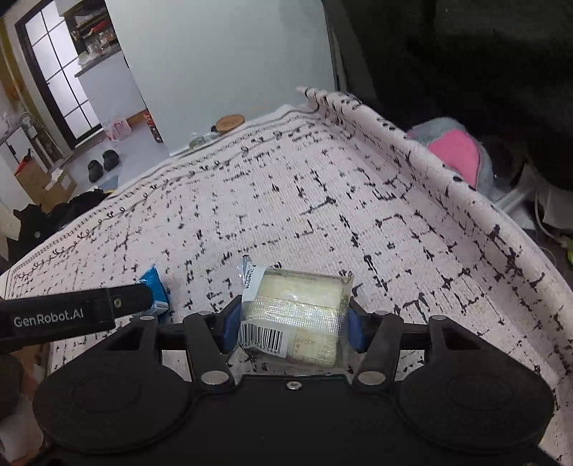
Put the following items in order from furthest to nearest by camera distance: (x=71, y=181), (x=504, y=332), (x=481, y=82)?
1. (x=71, y=181)
2. (x=481, y=82)
3. (x=504, y=332)

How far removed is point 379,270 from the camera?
176mm

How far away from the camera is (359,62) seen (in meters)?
0.213

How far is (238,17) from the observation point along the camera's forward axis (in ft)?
2.840

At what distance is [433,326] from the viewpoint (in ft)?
0.261

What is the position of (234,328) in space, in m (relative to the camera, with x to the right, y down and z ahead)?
(-0.025, 0.039, 0.106)

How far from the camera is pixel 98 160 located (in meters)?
1.715

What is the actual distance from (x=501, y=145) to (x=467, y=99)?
0.069 metres

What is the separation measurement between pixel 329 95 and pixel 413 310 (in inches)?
9.98

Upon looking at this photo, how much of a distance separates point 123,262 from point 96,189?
1.029m

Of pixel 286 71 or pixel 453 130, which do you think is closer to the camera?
pixel 453 130

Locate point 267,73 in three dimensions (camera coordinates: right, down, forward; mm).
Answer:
(-128, -782, 1115)

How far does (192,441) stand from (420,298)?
0.156m

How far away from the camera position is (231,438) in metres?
0.038

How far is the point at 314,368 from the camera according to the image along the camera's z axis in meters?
0.111

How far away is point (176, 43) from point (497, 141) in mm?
1242

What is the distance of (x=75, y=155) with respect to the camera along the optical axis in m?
2.085

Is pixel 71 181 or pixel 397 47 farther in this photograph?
pixel 71 181

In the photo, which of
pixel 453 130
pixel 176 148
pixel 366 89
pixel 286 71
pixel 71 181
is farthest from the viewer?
pixel 71 181

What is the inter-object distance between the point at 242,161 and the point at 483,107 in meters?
0.261

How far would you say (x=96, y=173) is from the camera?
4.761ft

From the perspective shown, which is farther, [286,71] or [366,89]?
[286,71]

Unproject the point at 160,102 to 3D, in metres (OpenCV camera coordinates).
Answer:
(-0.638, -0.638, 1.052)
